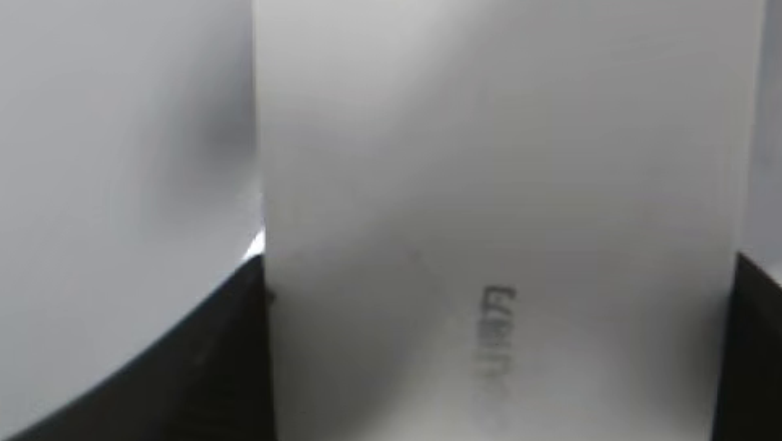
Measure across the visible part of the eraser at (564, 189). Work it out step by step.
Real size: about 6.3 cm
Edge pixels: (263, 189), (745, 189)
Size in pixels = 745 - 263 = 482 px
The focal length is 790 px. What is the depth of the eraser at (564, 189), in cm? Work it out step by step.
Distance from the camera = focal length * real size / size in pixels = 790 * 6.3 / 482 = 10.3 cm
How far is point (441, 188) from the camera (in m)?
0.104
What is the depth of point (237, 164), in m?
0.142
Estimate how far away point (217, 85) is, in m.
0.137
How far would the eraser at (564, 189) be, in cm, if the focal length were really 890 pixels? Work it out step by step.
Distance from the camera = focal length * real size / size in pixels = 890 * 6.3 / 482 = 11.6 cm
